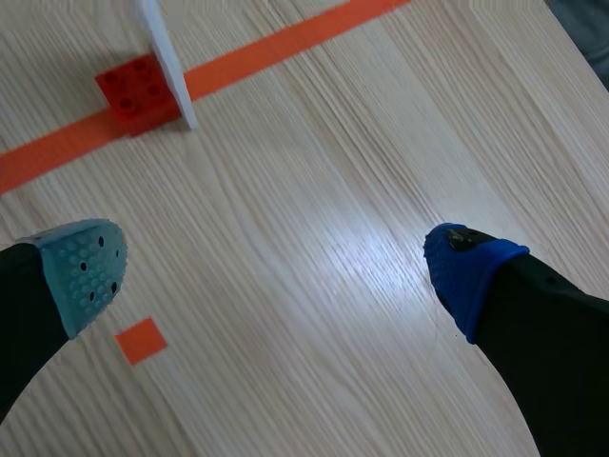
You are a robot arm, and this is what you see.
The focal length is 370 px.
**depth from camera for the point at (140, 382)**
roughly 0.195 m

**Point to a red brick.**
(138, 91)

